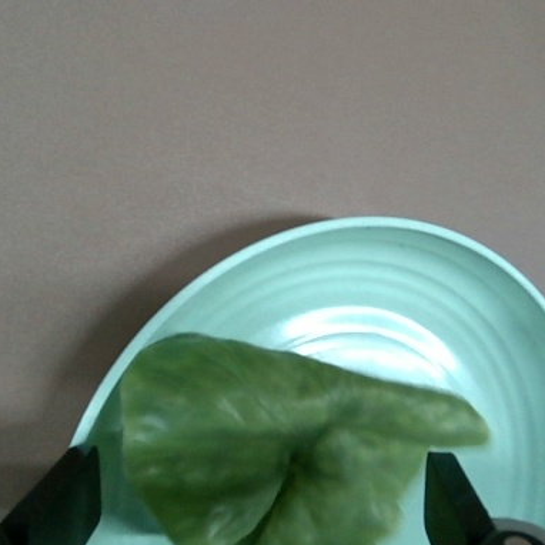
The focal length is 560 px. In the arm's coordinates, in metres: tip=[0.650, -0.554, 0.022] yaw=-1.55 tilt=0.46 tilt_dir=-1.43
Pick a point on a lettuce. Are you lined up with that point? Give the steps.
Lettuce: at (281, 455)
Going straight down, the gripper lands at: (263, 477)
Error right in the image ≈ 0.003 m
Error up in the image ≈ 0.008 m
Image right, in the arm's axes = (cos(yaw), sin(yaw)) = (cos(-1.55), sin(-1.55)) = (0.021, -1.000)
Image up, in the arm's axes = (-sin(yaw), cos(yaw)) = (1.000, 0.021)
Move = error right · image right + error up · image up = 0.003 · (0.021, -1.000) + 0.008 · (1.000, 0.021) = (0.008, -0.003) m
New position = tip + move = (0.650, -0.554) + (0.008, -0.003) = (0.658, -0.557) m
Distance to move = √(0.008² + (-0.003)²) = 0.009 m
Lined up (within 0.02 m)? 0.009 < 0.02, so yes
